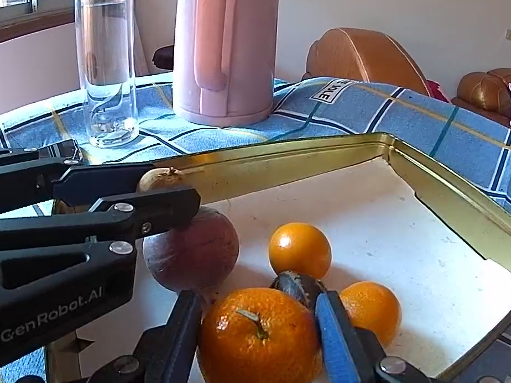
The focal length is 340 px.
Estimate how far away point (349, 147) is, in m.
0.29
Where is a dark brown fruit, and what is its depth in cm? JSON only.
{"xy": [195, 256], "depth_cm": 16.1}
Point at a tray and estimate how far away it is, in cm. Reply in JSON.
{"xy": [404, 224], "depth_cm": 25.3}
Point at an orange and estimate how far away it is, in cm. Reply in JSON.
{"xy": [259, 356], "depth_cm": 9.6}
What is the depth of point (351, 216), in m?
0.26
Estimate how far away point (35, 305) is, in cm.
6.5
